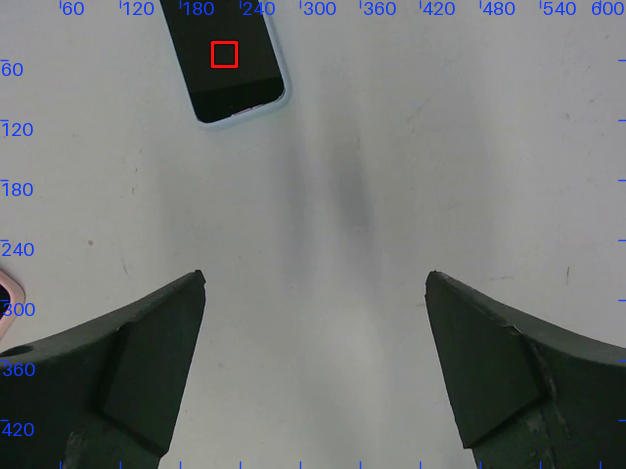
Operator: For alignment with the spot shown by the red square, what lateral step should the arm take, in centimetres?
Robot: 6.6 left
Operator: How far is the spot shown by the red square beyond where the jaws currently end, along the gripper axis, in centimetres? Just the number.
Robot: 19.6
